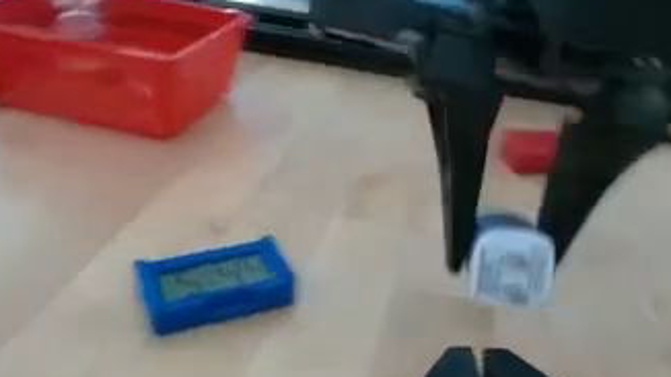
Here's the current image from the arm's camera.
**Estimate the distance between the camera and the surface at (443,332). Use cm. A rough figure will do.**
29

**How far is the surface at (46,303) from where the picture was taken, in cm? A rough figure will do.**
29

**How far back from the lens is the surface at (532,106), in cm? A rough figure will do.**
52

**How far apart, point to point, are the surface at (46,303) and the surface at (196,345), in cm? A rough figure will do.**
7

